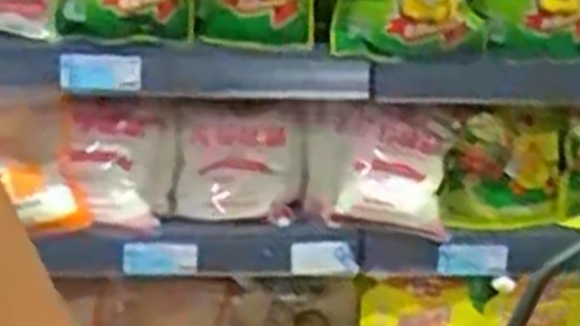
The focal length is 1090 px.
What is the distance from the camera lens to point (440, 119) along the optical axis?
1.214 metres

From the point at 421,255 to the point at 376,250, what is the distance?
53 mm

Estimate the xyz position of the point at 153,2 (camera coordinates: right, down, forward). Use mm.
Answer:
(-141, -167, 1135)

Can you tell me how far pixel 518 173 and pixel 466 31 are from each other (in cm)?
19.7

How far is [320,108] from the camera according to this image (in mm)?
1243

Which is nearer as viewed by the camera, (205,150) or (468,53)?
(468,53)

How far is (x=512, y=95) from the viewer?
112.5cm

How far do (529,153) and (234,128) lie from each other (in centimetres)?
34.3

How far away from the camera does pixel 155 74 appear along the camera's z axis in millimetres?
1142

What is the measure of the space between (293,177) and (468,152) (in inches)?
8.00

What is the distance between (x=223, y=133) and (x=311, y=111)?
103 mm

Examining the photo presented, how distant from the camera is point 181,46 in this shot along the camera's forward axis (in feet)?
3.770

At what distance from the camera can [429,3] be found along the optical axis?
111.9cm

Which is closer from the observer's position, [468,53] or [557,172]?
[468,53]

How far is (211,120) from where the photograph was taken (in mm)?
1242

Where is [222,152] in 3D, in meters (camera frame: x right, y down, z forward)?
(-0.078, -0.013, 1.260)

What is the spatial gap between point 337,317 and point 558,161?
12.82 inches

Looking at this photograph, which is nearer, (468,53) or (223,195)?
(468,53)

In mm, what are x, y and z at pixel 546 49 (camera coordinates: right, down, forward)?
(274, -122, 1142)

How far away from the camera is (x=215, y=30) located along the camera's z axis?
1146mm

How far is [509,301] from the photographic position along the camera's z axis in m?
1.242
